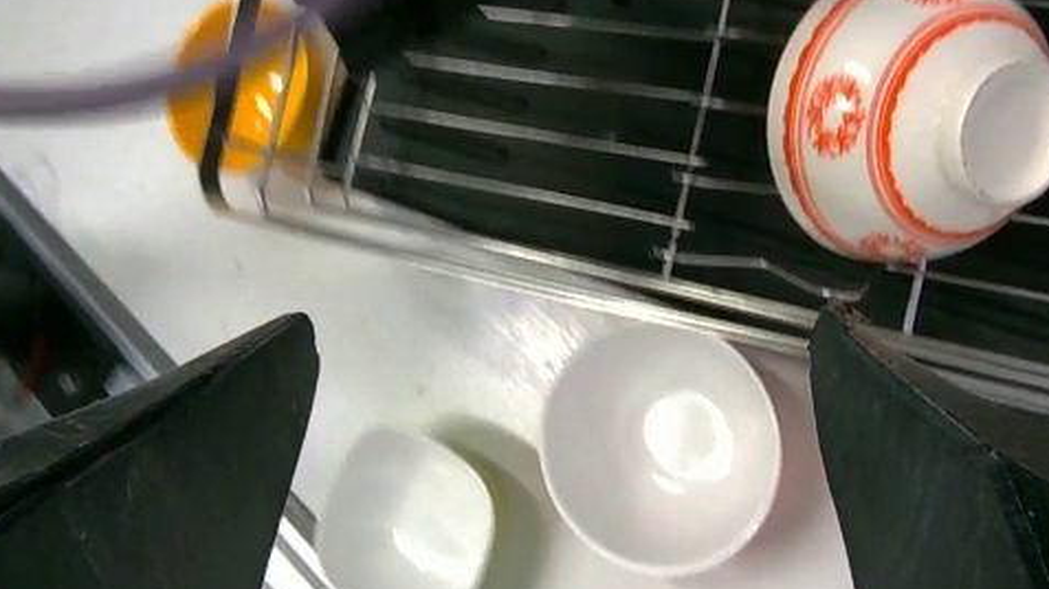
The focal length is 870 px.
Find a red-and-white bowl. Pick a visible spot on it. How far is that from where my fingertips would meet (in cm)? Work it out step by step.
Where the fingertips would meet: pixel (557, 335), depth ≈ 14.9 cm
Red-and-white bowl: pixel (902, 113), depth ≈ 28.0 cm
Ahead = object depth - fingertip depth = 28.0 - 14.9 = 13.1 cm
Right of the fingertips ≈ 10.7 cm
Down from the fingertips ≈ -5.6 cm
Straight-line distance = √(ahead² + right² + down²) = √(13.1² + 10.7² + (-5.6)²) = 17.8 cm
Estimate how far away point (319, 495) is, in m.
0.532
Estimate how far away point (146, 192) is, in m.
0.619
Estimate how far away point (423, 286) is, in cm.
52.0
